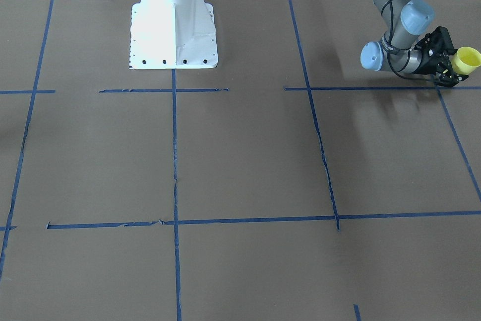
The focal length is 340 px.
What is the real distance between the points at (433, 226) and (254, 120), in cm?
52.7
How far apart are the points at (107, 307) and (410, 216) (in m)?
0.770
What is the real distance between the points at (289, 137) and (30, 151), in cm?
69.4
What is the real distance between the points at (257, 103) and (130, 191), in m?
0.444
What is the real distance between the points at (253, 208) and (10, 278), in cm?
58.2
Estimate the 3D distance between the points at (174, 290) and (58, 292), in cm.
25.6
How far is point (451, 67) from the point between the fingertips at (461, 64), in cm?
12.3
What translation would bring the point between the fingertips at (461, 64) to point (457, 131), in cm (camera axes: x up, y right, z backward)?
-20.7, -4.5, 4.2
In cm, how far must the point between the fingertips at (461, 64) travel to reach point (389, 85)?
22.0
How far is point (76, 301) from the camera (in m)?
0.753
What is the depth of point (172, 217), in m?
0.842
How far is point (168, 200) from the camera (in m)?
0.855
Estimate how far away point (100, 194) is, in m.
0.855
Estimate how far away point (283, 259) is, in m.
0.811
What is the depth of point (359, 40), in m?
1.113
